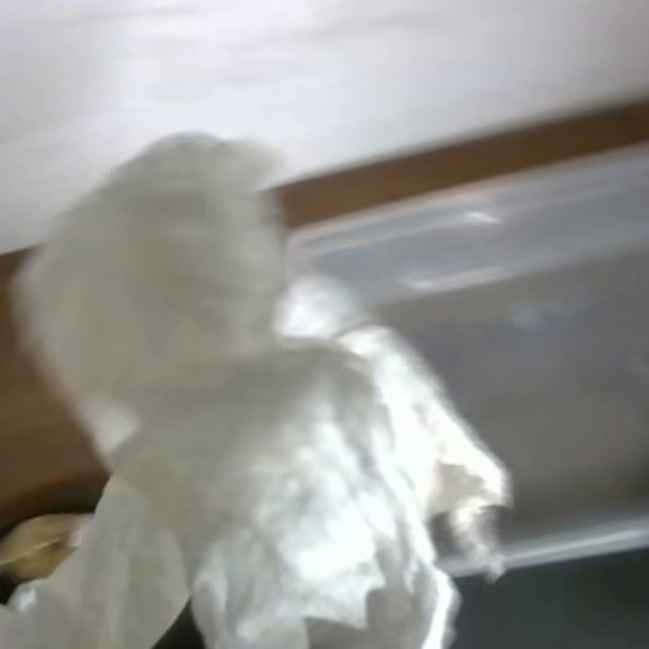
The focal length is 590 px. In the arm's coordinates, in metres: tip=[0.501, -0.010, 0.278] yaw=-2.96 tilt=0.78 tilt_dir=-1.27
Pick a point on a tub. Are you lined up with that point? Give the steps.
Tub: at (644, 343)
Where the gripper would land if it went straight down: (335, 536)
Error right in the picture ≈ 0.197 m
Error up in the picture ≈ 0.114 m
Picture right, in the arm's axes = (cos(yaw), sin(yaw)) = (cos(-2.96), sin(-2.96)) = (-0.984, -0.181)
Picture up, in the arm's axes = (-sin(yaw), cos(yaw)) = (0.181, -0.984)
Move = error right × picture right + error up × picture up = 0.197 × (-0.984, -0.181) + 0.114 × (0.181, -0.984) = (-0.173, -0.148) m
New position = tip + move = (0.501, -0.010) + (-0.173, -0.148) = (0.328, -0.158) m
Length of the move = √((-0.173)² + (-0.148)²) = 0.228 m
Lined up (within 0.02 m)? 0.228 ≥ 0.02, so no
